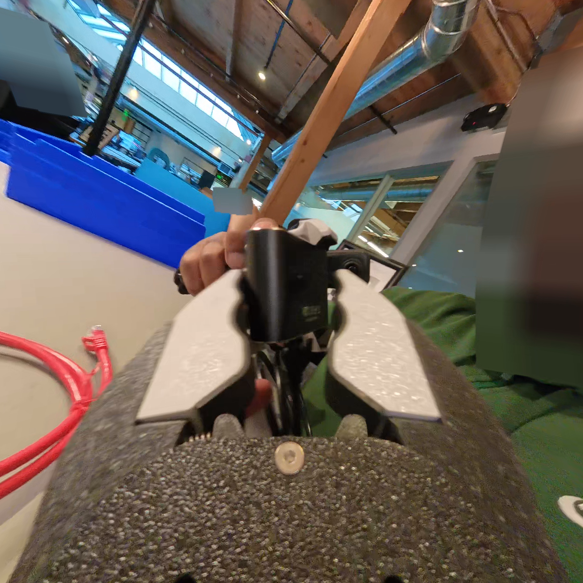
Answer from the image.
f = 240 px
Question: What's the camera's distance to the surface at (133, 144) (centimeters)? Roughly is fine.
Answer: 495 cm

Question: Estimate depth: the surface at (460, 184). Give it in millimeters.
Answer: 2102 mm

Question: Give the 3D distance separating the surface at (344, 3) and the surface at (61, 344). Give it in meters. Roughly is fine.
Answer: 2.48 m

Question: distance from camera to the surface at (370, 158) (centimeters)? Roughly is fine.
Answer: 366 cm

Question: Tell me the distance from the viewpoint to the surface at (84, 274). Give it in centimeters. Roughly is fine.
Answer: 30 cm

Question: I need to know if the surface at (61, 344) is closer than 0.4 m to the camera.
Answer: yes

